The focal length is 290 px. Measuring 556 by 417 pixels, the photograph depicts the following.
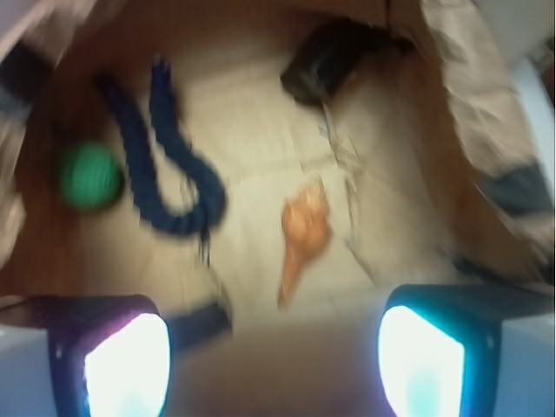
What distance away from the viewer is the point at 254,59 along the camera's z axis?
0.205m

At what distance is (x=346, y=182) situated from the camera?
0.654ft

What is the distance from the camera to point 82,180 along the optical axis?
17.8 centimetres

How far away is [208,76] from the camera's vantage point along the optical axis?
0.208 metres

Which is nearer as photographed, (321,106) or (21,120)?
(21,120)

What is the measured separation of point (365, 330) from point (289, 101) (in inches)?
6.58

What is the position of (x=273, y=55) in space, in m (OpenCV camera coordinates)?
(0.007, -0.115, 0.205)

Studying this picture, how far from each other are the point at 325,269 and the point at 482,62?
14.0 centimetres

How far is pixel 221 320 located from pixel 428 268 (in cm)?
14.3

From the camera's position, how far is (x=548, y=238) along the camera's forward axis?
3.23 inches

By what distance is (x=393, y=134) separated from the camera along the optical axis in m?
0.198

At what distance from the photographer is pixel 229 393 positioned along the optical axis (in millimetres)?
191

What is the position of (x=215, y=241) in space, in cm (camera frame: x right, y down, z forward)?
(-3.4, 2.1, 20.2)

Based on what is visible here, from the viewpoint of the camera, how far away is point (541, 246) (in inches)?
3.25

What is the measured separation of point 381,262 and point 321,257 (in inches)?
1.57

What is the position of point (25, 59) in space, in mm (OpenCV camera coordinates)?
(-114, -73, 124)

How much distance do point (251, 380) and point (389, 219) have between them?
144mm

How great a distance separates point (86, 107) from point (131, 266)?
0.120 meters

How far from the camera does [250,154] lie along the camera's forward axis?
0.678 feet

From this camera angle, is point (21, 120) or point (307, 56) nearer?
point (21, 120)
